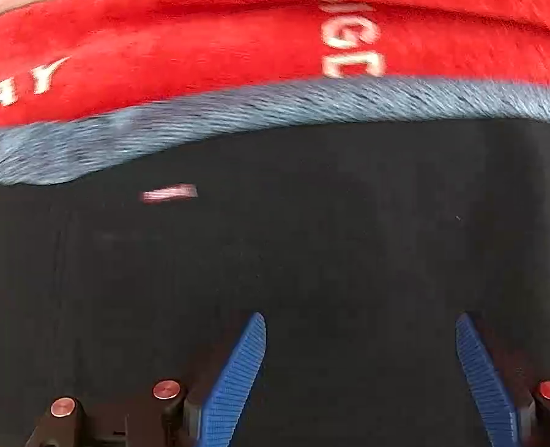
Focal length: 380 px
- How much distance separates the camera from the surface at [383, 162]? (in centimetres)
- Approximately 15.4 centimeters.
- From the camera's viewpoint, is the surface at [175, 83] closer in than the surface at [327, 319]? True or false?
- False
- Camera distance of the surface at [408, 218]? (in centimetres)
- Depth: 14.7 centimeters.
